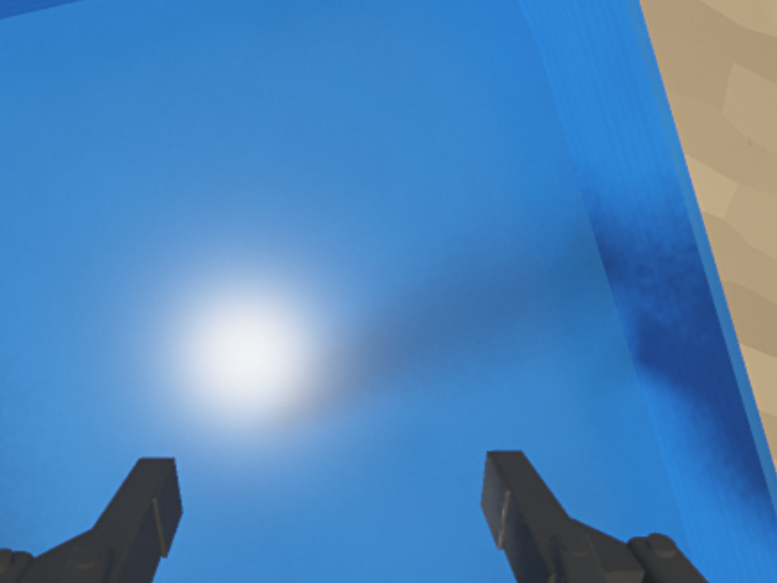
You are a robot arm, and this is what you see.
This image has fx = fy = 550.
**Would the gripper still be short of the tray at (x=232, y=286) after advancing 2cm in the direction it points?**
Yes.

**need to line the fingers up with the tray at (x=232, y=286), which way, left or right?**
left

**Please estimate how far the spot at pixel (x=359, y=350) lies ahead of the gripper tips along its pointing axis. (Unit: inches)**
1.4

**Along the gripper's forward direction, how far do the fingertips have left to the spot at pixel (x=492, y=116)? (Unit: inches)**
2.6

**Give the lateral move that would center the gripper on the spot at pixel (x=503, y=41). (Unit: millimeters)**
right by 51

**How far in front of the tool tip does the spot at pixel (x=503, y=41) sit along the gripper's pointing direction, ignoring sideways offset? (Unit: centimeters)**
7.5

